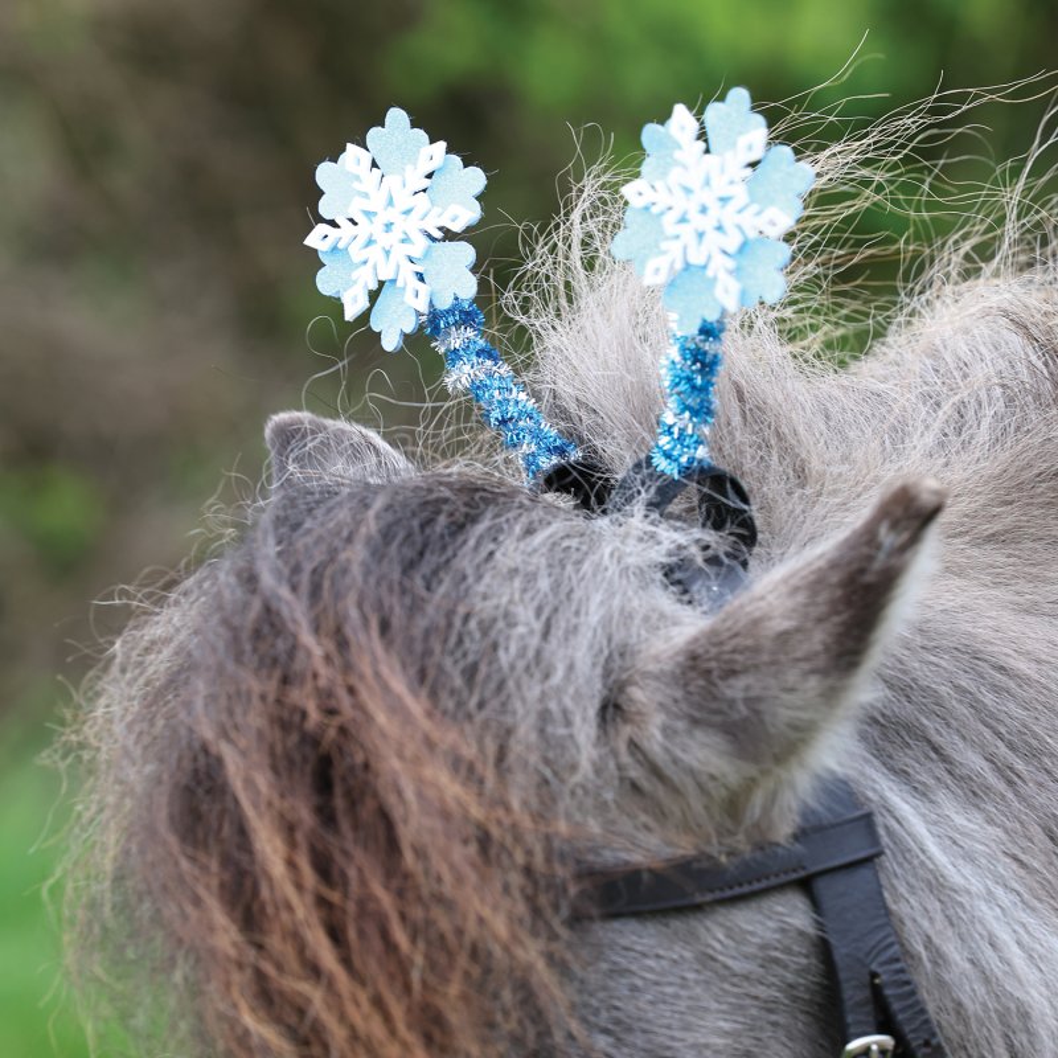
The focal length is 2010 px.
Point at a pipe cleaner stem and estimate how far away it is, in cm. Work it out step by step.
Position in the image: (493, 386)
Endpoints: (435, 308), (552, 466)
Size in the image = √((552 - 435)² + (466 - 308)²) = 197 px
Real size ≈ 7.2 cm
Distance from the camera = focal length × real size / size in the image = 2010 × 7.2 / 197 = 73.5 cm
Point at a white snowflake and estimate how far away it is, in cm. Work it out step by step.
Position in the image: (705, 208)
Endpoints: (697, 121), (718, 300)
Size in the image = √((718 - 697)² + (300 - 121)²) = 180 px
Real size ≈ 5.7 cm
Distance from the camera = focal length × real size / size in the image = 2010 × 5.7 / 180 = 63.6 cm
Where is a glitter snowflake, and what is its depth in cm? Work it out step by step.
Position in the image: (712, 210)
Endpoints: (688, 335), (733, 89)
Size in the image = √((733 - 688)² + (335 - 89)²) = 250 px
Real size ≈ 7.9 cm
Distance from the camera = focal length × real size / size in the image = 2010 × 7.9 / 250 = 63.5 cm
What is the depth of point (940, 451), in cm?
79.5
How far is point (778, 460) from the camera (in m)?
0.759
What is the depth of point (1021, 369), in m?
0.820
